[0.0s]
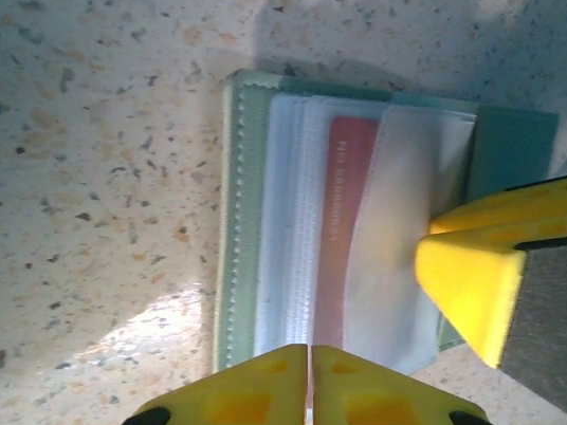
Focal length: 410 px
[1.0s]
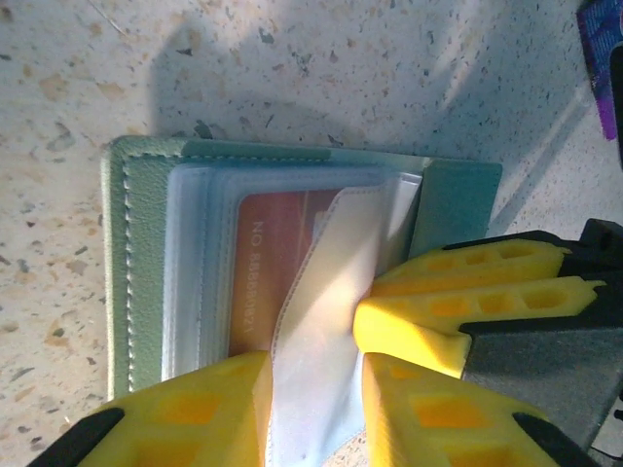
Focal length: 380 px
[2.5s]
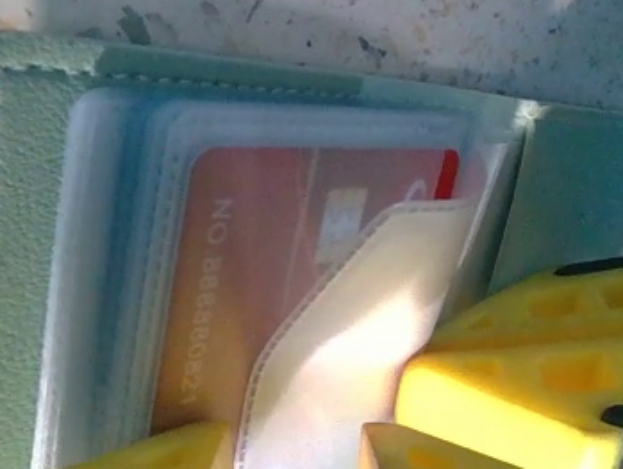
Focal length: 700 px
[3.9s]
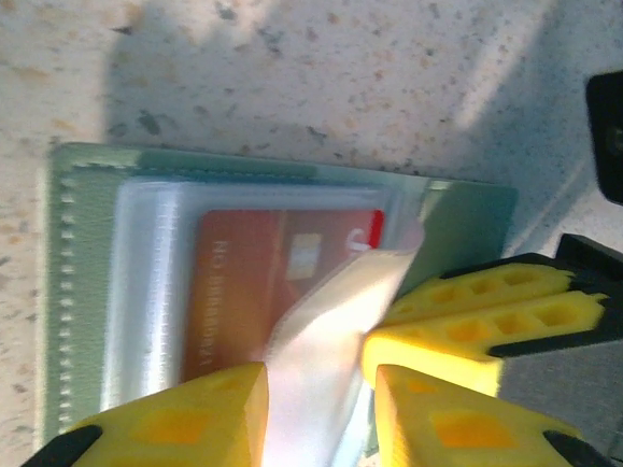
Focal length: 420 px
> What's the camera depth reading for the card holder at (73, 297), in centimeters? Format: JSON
{"answer_cm": 8.0}
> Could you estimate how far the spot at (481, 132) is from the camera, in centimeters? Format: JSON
{"answer_cm": 14.6}
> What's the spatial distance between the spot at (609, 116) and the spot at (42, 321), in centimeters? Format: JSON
{"answer_cm": 15.6}
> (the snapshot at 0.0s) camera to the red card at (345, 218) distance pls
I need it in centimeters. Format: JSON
{"answer_cm": 11.8}
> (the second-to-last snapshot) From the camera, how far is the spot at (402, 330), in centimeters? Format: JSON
{"answer_cm": 11.7}
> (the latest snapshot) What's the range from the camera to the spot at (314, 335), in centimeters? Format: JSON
{"answer_cm": 10.8}
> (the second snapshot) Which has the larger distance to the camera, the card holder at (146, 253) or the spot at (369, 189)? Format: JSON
{"answer": "spot at (369, 189)"}
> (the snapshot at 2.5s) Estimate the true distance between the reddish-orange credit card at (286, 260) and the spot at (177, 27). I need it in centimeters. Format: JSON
{"answer_cm": 3.2}
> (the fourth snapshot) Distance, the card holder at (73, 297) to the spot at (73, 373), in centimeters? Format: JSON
{"answer_cm": 1.7}
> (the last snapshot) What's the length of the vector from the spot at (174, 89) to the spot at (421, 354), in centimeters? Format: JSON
{"answer_cm": 8.6}
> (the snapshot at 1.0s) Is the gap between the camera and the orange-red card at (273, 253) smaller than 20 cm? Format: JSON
{"answer": true}
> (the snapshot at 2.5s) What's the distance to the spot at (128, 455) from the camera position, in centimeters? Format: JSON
{"answer_cm": 7.9}
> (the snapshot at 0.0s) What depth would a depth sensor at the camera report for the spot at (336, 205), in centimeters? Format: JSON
{"answer_cm": 11.5}
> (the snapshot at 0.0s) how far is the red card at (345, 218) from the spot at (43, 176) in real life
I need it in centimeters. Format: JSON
{"answer_cm": 7.5}
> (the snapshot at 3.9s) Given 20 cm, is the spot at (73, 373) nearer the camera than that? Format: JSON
{"answer": true}
